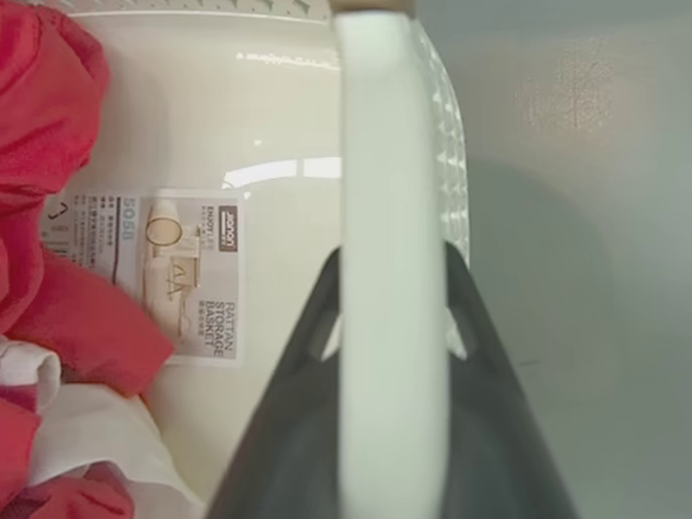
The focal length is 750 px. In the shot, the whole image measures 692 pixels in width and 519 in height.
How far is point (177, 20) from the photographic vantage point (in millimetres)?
223

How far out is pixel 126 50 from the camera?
0.757 ft

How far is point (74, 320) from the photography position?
232mm

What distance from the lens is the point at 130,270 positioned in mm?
250
